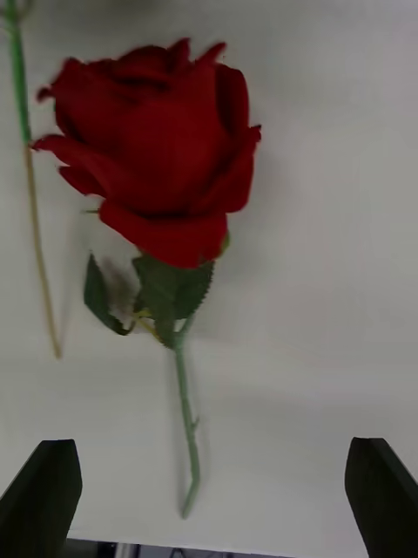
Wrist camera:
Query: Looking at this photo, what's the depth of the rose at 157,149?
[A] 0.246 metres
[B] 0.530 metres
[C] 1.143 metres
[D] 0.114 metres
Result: [D] 0.114 metres
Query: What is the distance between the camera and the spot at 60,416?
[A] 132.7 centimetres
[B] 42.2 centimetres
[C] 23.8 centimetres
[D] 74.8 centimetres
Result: [C] 23.8 centimetres
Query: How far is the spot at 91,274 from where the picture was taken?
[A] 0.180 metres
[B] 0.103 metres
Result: [A] 0.180 metres
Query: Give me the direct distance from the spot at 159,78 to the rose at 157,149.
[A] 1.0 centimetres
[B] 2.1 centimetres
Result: [B] 2.1 centimetres
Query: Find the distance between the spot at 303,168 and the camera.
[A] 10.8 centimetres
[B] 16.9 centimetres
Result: [B] 16.9 centimetres
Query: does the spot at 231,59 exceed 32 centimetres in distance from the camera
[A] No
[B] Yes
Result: [A] No
